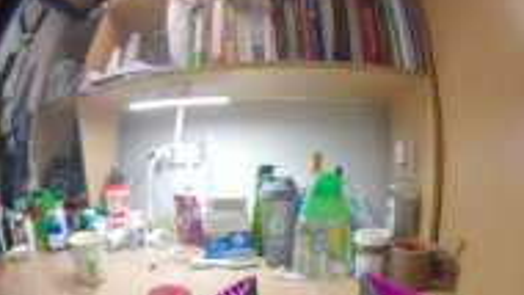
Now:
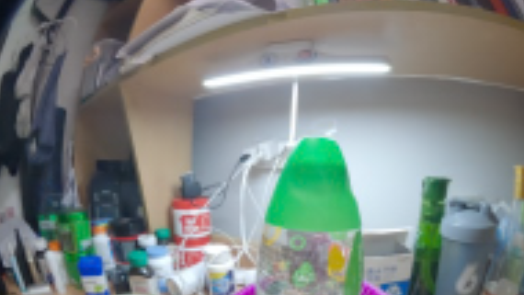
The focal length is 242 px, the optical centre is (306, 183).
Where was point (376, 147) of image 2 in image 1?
[240, 147]
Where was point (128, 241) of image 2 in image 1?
[76, 213]
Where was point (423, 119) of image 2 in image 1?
[275, 127]
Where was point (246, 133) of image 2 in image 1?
[154, 138]
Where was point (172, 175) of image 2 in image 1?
[105, 166]
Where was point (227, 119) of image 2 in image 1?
[141, 127]
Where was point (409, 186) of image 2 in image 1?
hidden
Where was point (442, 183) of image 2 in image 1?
[269, 168]
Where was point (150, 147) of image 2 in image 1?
[92, 146]
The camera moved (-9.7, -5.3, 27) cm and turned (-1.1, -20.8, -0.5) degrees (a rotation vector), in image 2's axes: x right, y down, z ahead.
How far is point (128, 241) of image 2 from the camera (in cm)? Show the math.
Same point in image 1: (76, 213)
Lens distortion: too large to triangulate
Estimated depth ~ 42.0 cm
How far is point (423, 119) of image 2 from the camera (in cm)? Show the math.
Same point in image 1: (275, 127)
Lens distortion: too large to triangulate
Estimated depth ~ 53.7 cm
